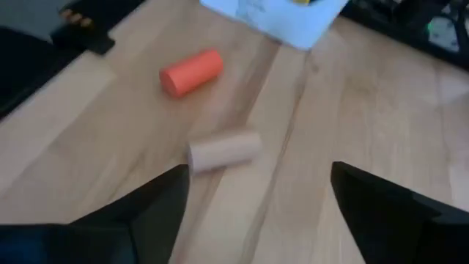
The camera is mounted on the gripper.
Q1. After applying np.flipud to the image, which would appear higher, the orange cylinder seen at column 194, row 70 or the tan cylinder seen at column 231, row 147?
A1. The tan cylinder

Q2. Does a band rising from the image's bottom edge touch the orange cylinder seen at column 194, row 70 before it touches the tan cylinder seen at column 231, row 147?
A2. No

